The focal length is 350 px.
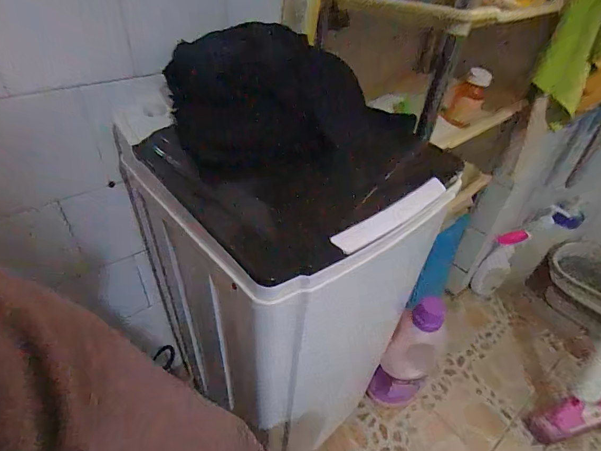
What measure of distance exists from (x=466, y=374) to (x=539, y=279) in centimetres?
40.8

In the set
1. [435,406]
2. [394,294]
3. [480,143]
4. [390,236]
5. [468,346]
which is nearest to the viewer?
[390,236]

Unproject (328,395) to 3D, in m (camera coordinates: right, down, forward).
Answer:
(0.052, 0.328, 0.677)

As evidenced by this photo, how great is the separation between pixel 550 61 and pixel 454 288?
26.31 inches

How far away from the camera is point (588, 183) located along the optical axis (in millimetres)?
1055

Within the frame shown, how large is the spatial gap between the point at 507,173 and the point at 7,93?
0.967m

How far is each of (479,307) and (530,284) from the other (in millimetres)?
181

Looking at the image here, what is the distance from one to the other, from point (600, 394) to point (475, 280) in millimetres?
376

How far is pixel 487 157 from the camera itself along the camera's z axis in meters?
0.813

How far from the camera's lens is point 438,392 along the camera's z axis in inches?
34.91

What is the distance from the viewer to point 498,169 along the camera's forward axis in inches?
33.58

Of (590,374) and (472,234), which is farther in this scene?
(472,234)

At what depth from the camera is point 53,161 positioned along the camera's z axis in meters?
0.461

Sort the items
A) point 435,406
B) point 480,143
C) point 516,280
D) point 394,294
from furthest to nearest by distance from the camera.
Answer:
point 516,280 > point 435,406 > point 480,143 > point 394,294

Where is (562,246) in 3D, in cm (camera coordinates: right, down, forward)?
(79.1, 6.3, 109.9)

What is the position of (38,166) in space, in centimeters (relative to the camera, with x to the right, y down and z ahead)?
(-35.7, -8.1, 45.5)

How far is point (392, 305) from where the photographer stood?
63.0 centimetres

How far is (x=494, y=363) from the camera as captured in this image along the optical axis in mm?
951

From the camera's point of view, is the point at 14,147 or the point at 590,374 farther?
the point at 590,374

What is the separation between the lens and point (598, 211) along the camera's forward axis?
3.676 feet

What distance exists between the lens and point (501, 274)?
1072 millimetres

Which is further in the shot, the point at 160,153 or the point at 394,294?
the point at 394,294

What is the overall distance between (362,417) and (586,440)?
1.592ft
